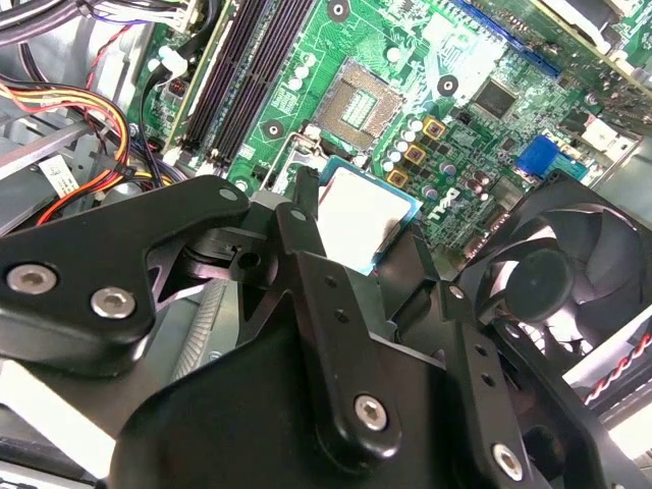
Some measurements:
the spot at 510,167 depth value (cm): 26
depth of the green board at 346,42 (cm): 22
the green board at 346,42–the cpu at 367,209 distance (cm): 12
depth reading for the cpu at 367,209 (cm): 15
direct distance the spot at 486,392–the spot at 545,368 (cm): 4
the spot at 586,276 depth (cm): 17
